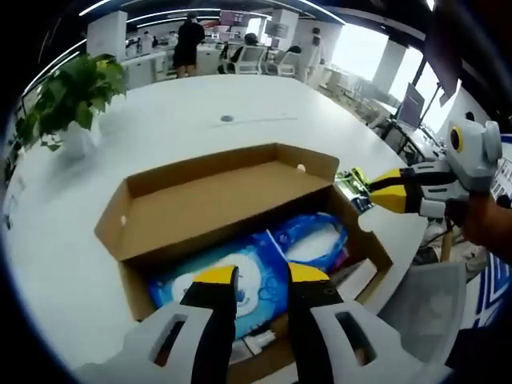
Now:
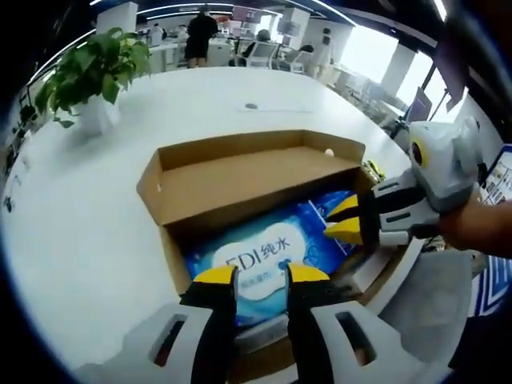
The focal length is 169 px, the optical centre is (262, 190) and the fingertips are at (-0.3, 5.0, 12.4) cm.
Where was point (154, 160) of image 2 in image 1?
[120, 192]
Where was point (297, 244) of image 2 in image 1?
[252, 276]
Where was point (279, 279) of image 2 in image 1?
[242, 307]
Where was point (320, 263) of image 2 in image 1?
[278, 294]
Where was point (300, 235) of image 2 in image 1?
[256, 266]
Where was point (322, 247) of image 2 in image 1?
[280, 278]
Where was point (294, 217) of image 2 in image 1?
[251, 247]
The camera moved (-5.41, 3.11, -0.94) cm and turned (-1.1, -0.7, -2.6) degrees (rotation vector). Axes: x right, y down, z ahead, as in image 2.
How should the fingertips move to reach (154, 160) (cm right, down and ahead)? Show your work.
In image 1: (120, 192)
Lens distortion: too large to triangulate
Estimated depth ≈ 19.2 cm
Right of the camera ≈ -14.5 cm
Down from the camera ≈ -4.0 cm
From the fingertips = (right, down, depth) - fingertips = (-14.5, -4.0, 19.2) - (-0.3, 5.0, 12.4) = (-14.2, -9.0, 6.8) cm
Between the fingers? no
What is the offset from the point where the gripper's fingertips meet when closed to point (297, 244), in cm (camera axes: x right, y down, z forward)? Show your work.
In image 1: (252, 276)
Lens distortion: small
With the camera's turn undone = (252, 276) rotated by (1.1, 0.7, 2.6) degrees = (250, 271)
Disparity in x = 250 - 297 = -47 px
Pixels from centre = 250 - 262 = -12 px
Depth = (focal length × move right - pixels from centre × move ahead) / disparity = (169 × (-5.41) - (-12) × (-0.94)) / (-47) = (-914.29 - 11.28) / (-47) = -925.57 / (-47) = 19.7 cm
Right of the camera ≈ 4.3 cm
Down from the camera ≈ 6.6 cm
From the fingertips = (right, down, depth) - fingertips = (4.3, 6.6, 19.7) - (-0.3, 5.0, 12.4) = (4.6, 1.6, 7.3) cm
Between the fingers? no
